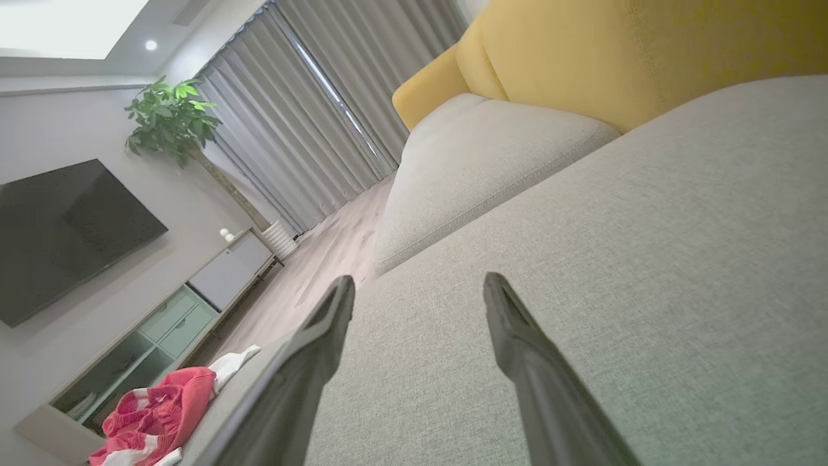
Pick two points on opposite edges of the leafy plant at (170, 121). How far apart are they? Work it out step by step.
Actual size ≈ 76.8 cm
Edge pixels: (133, 152), (199, 98)
Apparent size = √((199 - 133)² + (152 - 98)²) = 85 px
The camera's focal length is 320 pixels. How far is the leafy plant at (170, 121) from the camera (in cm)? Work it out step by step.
Depth = focal length · actual size / apparent size = 320 · 76.8 / 85 = 289.1 cm
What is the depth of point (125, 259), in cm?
224.5
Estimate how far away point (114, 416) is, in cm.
45.2
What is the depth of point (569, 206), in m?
0.328
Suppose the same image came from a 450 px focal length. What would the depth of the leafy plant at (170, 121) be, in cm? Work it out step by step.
Depth = focal length · actual size / apparent size = 450 · 76.8 / 85 = 406.6 cm
